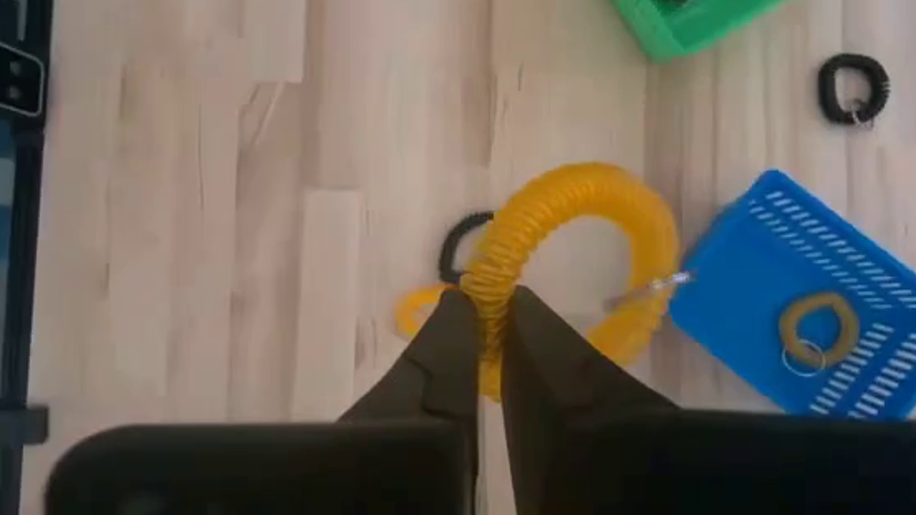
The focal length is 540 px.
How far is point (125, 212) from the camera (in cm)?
39.8
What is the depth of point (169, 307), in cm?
39.3
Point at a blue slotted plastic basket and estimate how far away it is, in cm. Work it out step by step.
Pixel: (777, 252)
Edge pixels: (757, 389), (870, 240)
Span in the image = √((870 − 757)² + (389 − 240)²) = 187 px
Actual span ≈ 12.0 cm
Distance = focal length × actual span ÷ span in the image = 540 × 12.0 ÷ 187 = 34.7 cm
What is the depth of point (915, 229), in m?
0.379
